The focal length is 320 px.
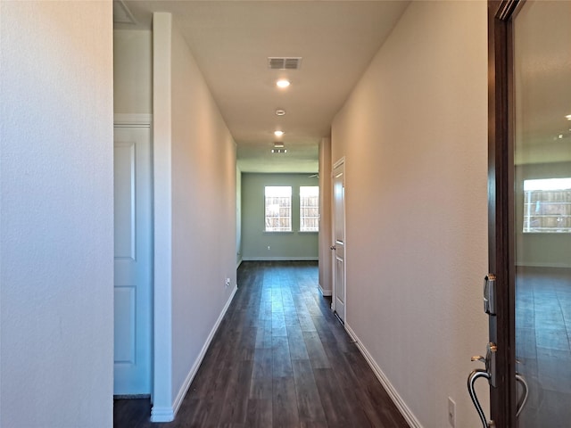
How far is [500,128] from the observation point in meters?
0.86

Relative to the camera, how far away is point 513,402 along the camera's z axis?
2.74 ft

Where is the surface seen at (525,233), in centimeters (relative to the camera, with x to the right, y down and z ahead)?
(63, 5, 85)

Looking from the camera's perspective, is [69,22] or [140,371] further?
[140,371]

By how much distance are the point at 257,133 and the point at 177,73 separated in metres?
3.08

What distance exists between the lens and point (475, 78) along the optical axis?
4.51 feet

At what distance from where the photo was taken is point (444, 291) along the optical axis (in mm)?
1637

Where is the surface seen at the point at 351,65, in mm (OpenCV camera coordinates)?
(596, -1331, 2896)

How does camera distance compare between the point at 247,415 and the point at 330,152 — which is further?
the point at 330,152

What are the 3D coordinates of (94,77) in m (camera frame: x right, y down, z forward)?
(-0.67, -0.48, 1.13)

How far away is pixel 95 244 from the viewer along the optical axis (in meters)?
1.13

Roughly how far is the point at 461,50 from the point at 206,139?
2.47 meters

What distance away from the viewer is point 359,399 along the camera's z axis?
239 cm

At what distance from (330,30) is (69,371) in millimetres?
2450

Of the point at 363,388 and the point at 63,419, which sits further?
the point at 363,388

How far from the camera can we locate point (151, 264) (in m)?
2.38

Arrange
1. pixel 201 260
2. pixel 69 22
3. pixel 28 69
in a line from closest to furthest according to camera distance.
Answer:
pixel 28 69 → pixel 69 22 → pixel 201 260

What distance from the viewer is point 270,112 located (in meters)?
4.22

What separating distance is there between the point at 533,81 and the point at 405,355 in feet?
5.99

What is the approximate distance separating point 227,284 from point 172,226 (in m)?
2.96

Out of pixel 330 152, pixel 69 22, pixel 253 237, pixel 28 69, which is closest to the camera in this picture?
pixel 28 69

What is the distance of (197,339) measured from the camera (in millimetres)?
2926

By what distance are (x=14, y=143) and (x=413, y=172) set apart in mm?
1912
